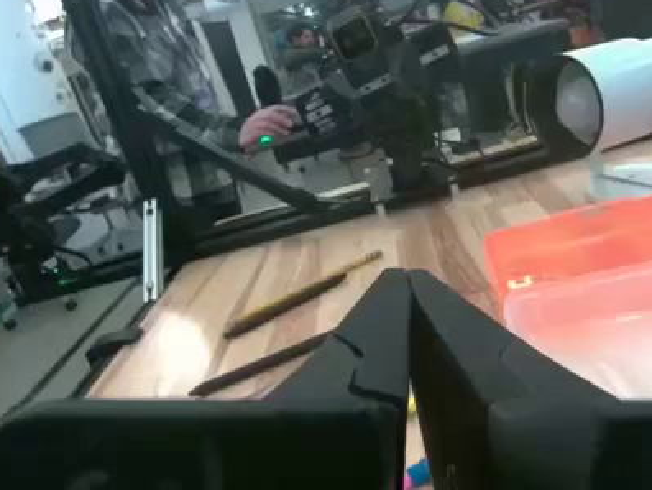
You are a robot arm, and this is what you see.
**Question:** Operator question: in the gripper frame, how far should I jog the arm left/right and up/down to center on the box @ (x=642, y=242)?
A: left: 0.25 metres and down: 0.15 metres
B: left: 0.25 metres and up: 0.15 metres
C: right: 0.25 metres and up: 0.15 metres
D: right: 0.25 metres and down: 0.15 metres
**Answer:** D

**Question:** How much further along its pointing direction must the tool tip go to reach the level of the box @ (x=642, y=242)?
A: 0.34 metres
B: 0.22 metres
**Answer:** A

